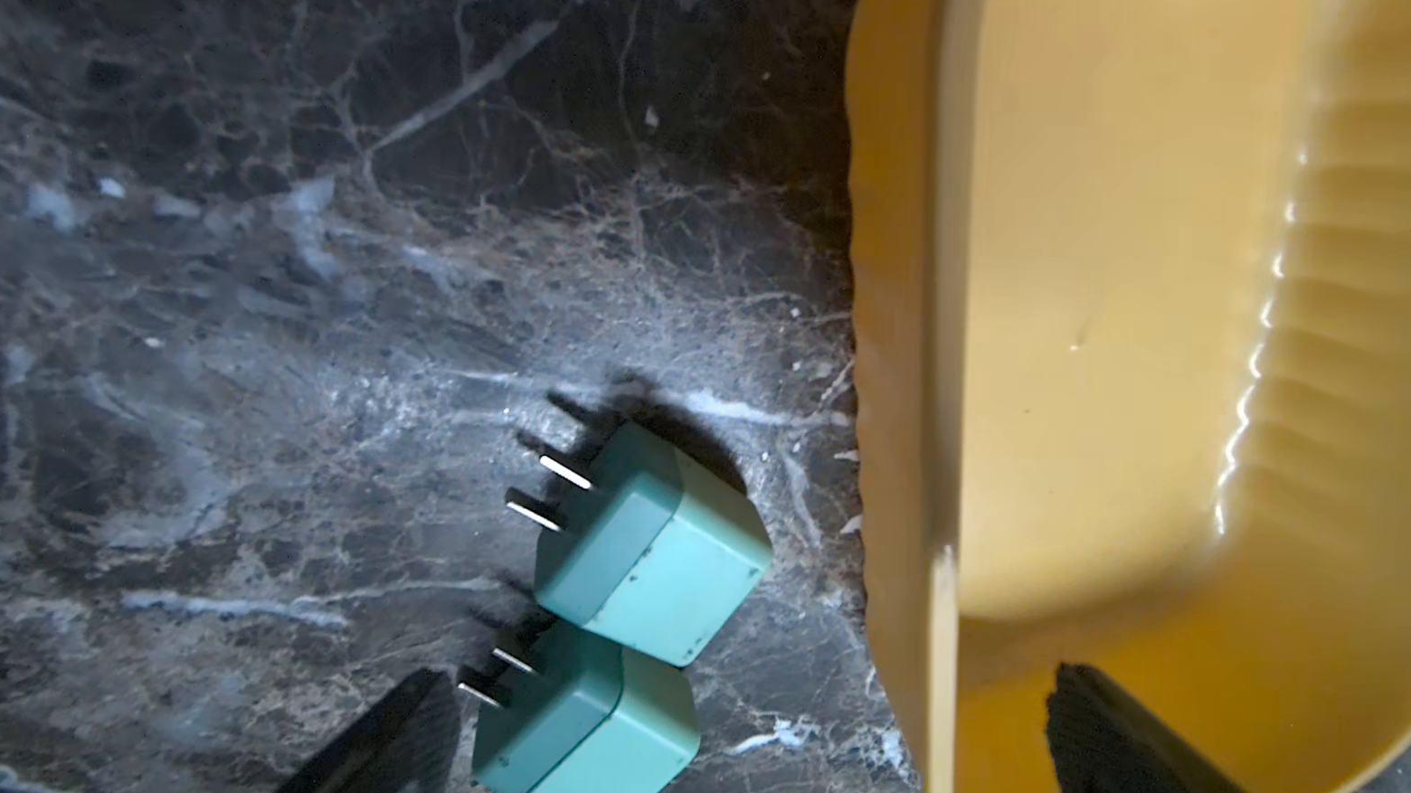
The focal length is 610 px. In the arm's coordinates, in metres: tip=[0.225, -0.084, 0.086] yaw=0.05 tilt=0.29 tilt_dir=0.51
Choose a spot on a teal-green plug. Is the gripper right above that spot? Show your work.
Teal-green plug: at (652, 554)
Where the gripper would land: (690, 515)
Error right in the picture ~ -0.008 m
Error up in the picture ~ -0.008 m
Picture right, in the arm's axes = (cos(yaw), sin(yaw)) = (cos(0.05), sin(0.05)) = (0.999, 0.050)
Picture up, in the arm's axes = (-sin(yaw), cos(yaw)) = (-0.050, 0.999)
Move = error right * picture right + error up * picture up = -0.008 * (0.999, 0.050) + (-0.008) * (-0.050, 0.999) = (-0.008, -0.008) m
Goal = tip + move = (0.225, -0.084) + (-0.008, -0.008) = (0.217, -0.092) m
Distance to move = sqrt((-0.008)**2 + (-0.008)**2) = 0.011 m
Lined up (within 0.02 m)? 0.011 < 0.02, so yes
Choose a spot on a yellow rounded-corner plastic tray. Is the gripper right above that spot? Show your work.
Yellow rounded-corner plastic tray: at (1237, 64)
Where the gripper would land: (690, 515)
Error right in the picture ~ 0.153 m
Error up in the picture ~ 0.092 m
Picture right, in the arm's axes = (cos(yaw), sin(yaw)) = (cos(0.05), sin(0.05)) = (0.999, 0.050)
Picture up, in the arm's axes = (-sin(yaw), cos(yaw)) = (-0.050, 0.999)
Move = error right * picture right + error up * picture up = 0.153 * (0.999, 0.050) + 0.092 * (-0.050, 0.999) = (0.148, 0.100) m
Goal = tip + move = (0.225, -0.084) + (0.148, 0.100) = (0.373, 0.016) m
Distance to move = sqrt(0.148**2 + 0.100**2) = 0.179 m
Lined up (within 0.02 m)? 0.179 >= 0.02, so no
